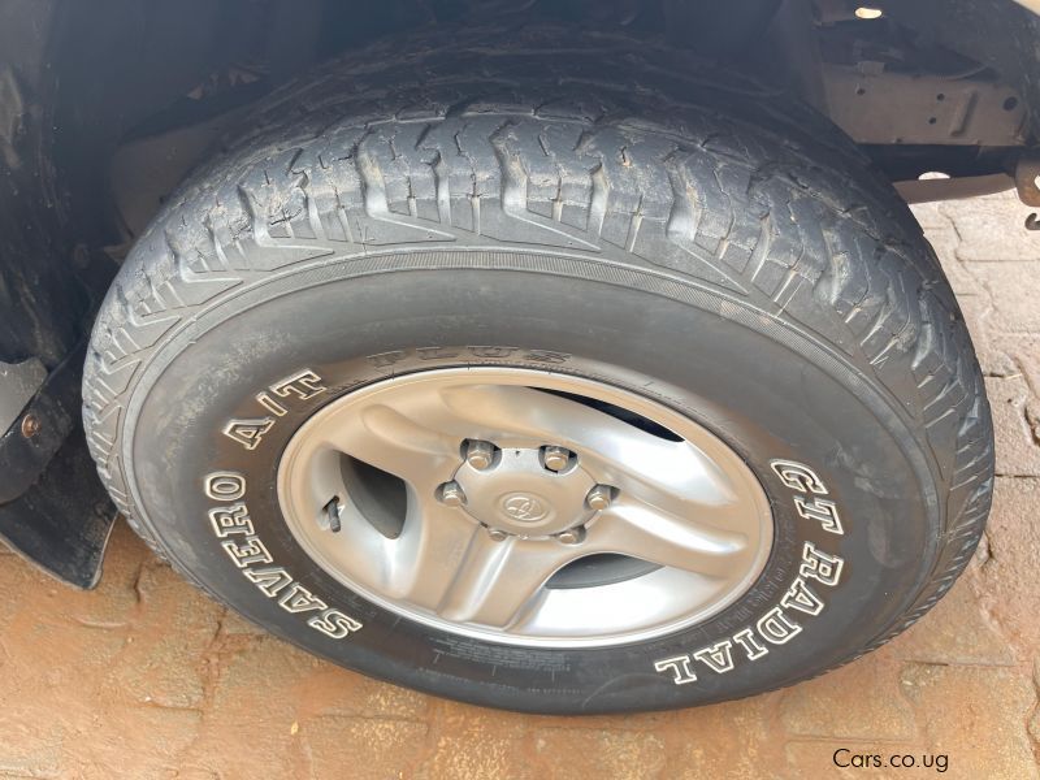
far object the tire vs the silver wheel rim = silver wheel rim
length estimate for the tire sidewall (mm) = 668
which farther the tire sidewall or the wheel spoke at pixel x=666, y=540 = wheel spoke
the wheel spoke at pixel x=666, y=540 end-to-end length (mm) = 144
